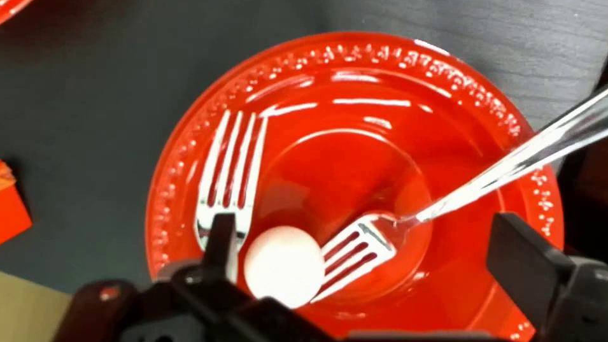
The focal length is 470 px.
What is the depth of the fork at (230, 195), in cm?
20.6
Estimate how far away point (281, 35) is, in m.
0.23
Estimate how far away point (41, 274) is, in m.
0.27
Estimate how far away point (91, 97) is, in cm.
24.8
